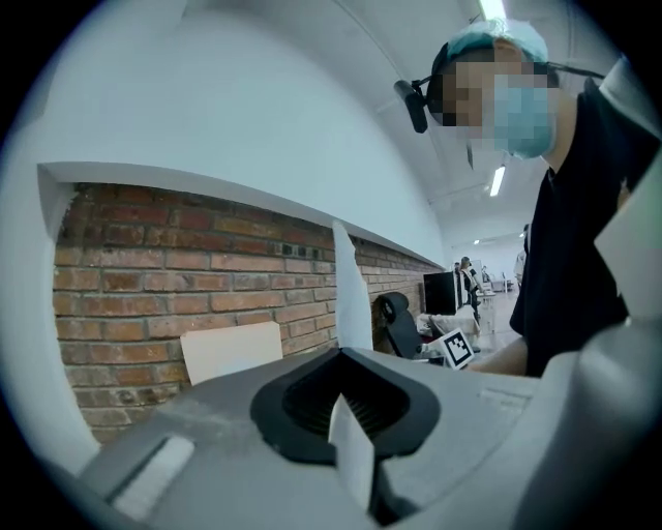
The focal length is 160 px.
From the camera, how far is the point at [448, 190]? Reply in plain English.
I'd say 257.7 centimetres.
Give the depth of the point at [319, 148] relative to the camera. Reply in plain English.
It's 52.0 centimetres away.
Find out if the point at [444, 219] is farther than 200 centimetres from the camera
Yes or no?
Yes.
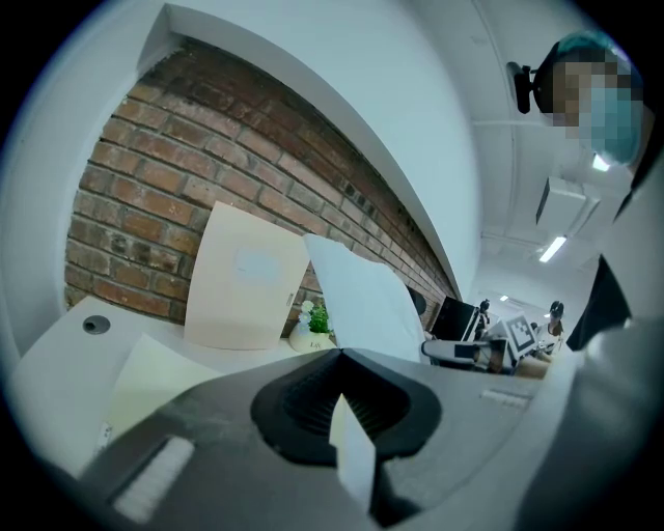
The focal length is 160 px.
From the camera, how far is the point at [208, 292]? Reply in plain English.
I'd say 27.3 centimetres.
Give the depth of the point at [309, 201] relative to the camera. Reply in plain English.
It's 44.6 centimetres away.
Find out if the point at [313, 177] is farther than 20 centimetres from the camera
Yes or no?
Yes.
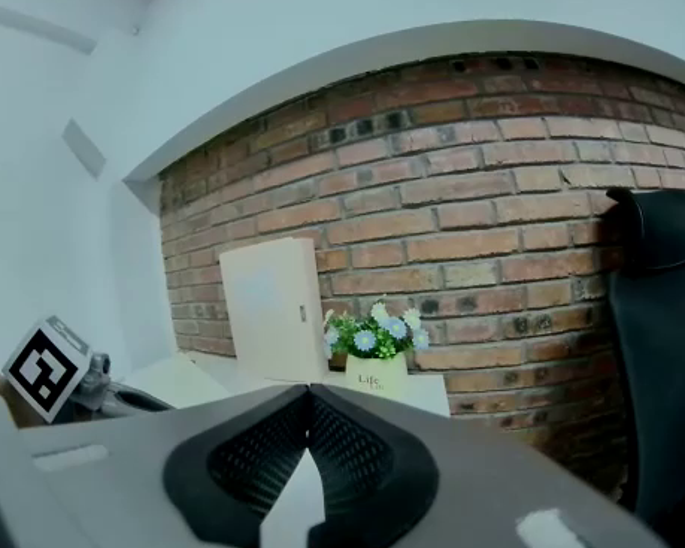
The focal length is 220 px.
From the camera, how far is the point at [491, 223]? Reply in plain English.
I'd say 42.0 centimetres.
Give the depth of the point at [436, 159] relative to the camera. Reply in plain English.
It's 43.8 centimetres away.
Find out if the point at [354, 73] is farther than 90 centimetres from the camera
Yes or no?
No.
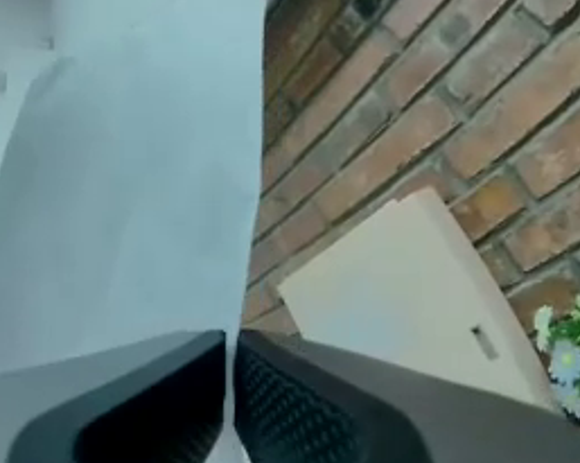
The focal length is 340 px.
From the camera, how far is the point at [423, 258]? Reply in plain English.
I'd say 33.7 centimetres.
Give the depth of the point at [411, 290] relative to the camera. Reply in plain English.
It's 35.1 centimetres away.
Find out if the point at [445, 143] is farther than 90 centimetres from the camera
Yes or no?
No.
